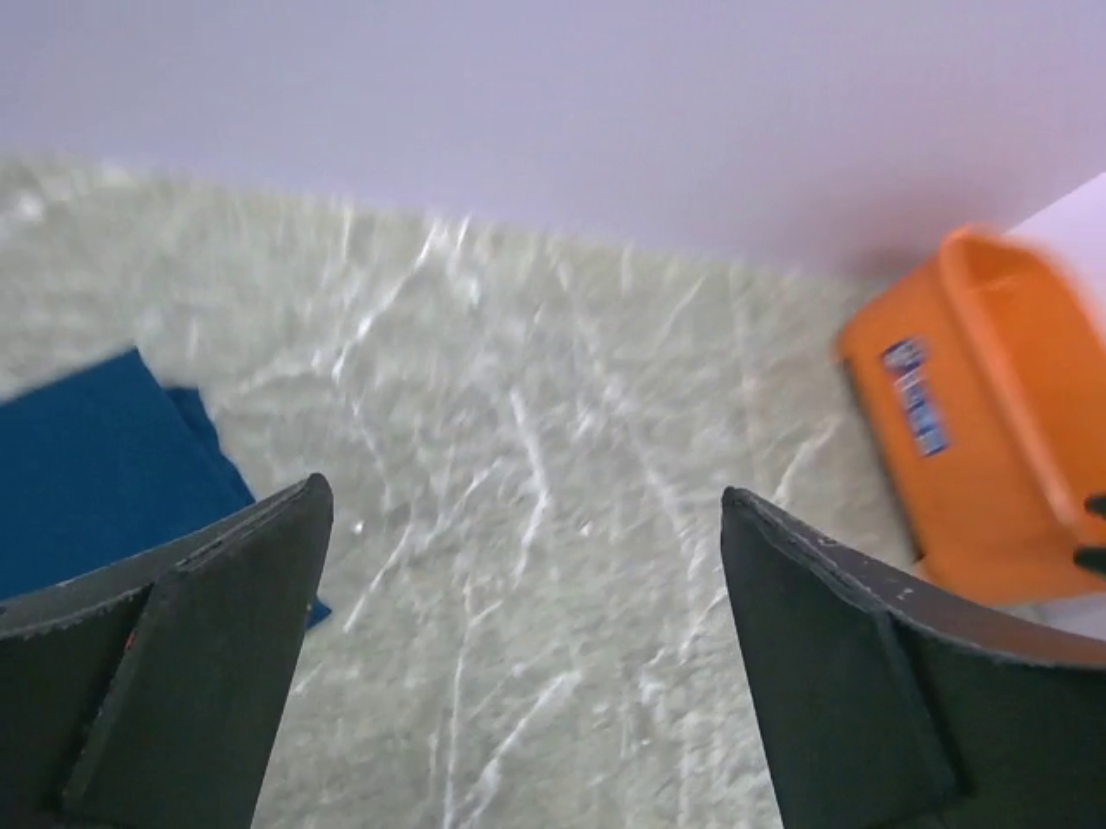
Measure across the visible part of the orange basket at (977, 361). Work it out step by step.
Actual span ≈ 33.5 cm
Edges: (936, 256), (1066, 597)
Span in pixels = √((1066 − 936)² + (597 − 256)²) = 365 px
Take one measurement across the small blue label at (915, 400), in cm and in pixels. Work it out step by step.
Actual span ≈ 11.9 cm
Edges: (900, 342), (929, 454)
Span in pixels = √((929 − 900)² + (454 − 342)²) = 116 px
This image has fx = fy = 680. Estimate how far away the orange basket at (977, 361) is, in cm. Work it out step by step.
Depth = focal length × actual span ÷ span in pixels = 680 × 33.5 ÷ 365 = 62.4 cm
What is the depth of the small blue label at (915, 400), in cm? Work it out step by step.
Depth = focal length × actual span ÷ span in pixels = 680 × 11.9 ÷ 116 = 69.8 cm
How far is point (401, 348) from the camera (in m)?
0.523
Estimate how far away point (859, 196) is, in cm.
70.4
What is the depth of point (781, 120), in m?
0.573
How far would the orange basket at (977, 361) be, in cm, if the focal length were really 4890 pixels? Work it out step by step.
Depth = focal length × actual span ÷ span in pixels = 4890 × 33.5 ÷ 365 = 448.8 cm
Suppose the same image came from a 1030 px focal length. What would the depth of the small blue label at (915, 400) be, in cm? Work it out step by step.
Depth = focal length × actual span ÷ span in pixels = 1030 × 11.9 ÷ 116 = 105.7 cm
